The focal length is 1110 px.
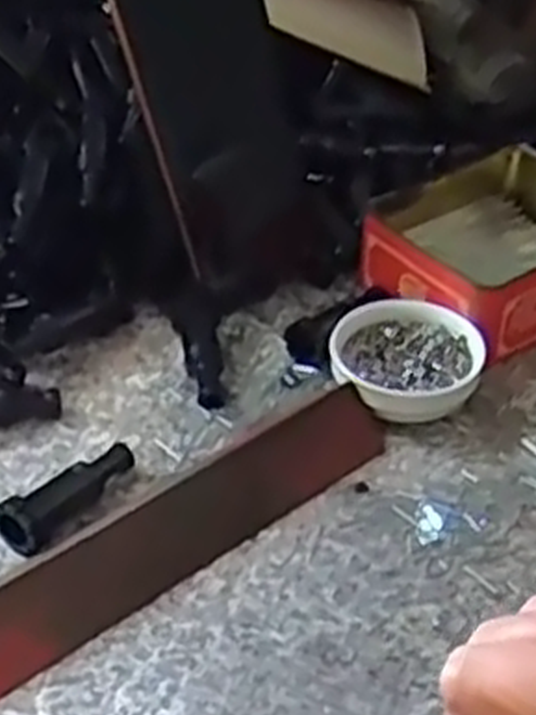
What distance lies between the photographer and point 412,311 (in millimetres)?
557

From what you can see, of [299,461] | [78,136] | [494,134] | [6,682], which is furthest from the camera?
[494,134]

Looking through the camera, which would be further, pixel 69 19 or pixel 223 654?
pixel 69 19

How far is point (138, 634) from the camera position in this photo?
1.410 ft

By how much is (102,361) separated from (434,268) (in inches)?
6.79

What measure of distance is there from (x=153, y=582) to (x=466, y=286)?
8.32 inches

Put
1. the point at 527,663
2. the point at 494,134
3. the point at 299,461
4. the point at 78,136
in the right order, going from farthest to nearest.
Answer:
1. the point at 494,134
2. the point at 78,136
3. the point at 299,461
4. the point at 527,663

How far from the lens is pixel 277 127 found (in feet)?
2.06

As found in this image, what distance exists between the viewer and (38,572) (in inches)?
16.79

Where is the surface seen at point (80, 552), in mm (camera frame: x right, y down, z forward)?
(-73, 77, 434)

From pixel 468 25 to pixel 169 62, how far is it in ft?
1.00

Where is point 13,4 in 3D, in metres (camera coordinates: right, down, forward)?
(-0.134, -0.185, 0.632)

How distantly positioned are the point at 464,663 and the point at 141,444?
0.28m

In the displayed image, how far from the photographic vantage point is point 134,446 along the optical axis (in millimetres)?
517

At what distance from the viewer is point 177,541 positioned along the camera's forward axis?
0.45 meters

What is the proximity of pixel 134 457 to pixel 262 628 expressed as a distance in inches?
4.62

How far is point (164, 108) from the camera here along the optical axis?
0.64 m

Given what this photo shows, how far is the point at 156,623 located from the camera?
43.4 cm

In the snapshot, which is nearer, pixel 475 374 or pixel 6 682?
pixel 6 682

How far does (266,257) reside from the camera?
2.214 feet

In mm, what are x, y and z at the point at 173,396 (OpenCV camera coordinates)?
(-46, 20, 545)

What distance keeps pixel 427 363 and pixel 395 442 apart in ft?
0.15

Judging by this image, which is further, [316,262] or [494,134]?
[494,134]
